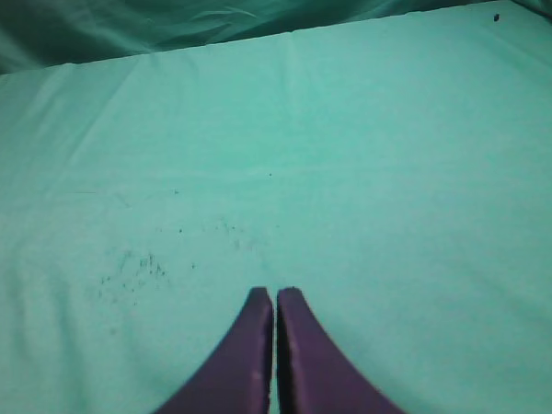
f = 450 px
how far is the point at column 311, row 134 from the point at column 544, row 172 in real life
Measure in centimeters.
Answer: 19.5 centimeters
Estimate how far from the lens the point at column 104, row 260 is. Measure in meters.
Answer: 0.349 meters
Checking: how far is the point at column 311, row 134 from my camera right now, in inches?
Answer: 17.0 inches
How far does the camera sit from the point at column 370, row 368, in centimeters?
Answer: 24.8 centimeters
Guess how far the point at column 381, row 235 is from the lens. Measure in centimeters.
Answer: 31.8 centimeters
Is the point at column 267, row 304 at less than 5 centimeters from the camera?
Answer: no
